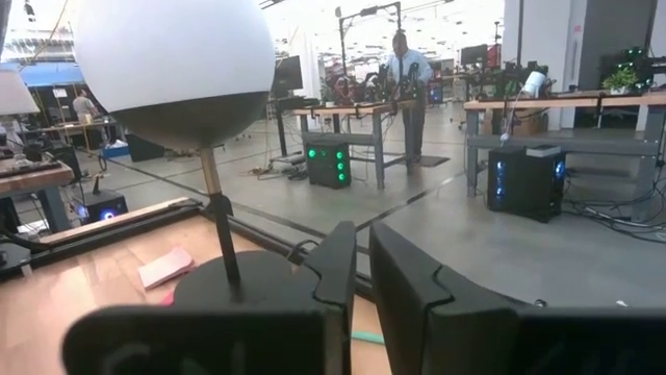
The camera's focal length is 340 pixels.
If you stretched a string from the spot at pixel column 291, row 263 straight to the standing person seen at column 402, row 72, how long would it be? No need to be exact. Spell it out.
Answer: Three hundred forty-seven centimetres
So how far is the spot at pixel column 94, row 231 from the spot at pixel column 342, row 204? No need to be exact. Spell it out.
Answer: Two hundred sixty-three centimetres
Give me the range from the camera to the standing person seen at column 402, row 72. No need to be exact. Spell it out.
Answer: Three hundred sixty-one centimetres
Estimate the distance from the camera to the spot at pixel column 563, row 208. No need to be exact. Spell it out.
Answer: Two hundred sixty-seven centimetres
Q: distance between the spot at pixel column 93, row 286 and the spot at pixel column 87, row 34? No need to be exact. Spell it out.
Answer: Thirty-nine centimetres
